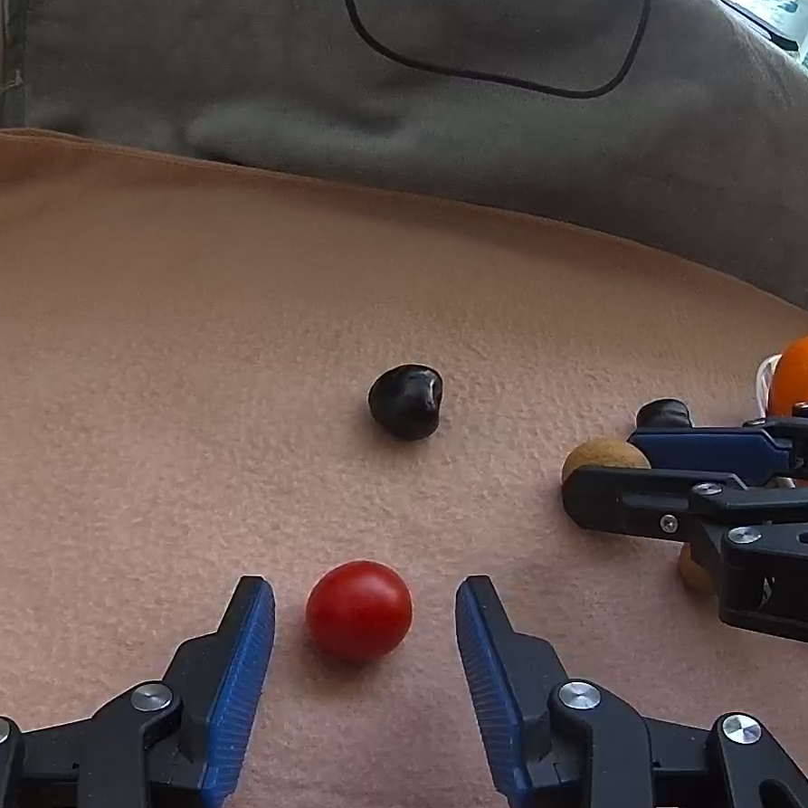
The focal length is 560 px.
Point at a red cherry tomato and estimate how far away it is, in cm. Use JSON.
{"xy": [358, 607], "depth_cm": 12.1}
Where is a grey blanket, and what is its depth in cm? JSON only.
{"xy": [177, 15], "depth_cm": 20.7}
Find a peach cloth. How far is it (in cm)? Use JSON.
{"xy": [92, 407], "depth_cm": 16.1}
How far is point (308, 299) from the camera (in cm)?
21.9
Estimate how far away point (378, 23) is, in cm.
20.9
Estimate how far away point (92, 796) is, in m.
0.054
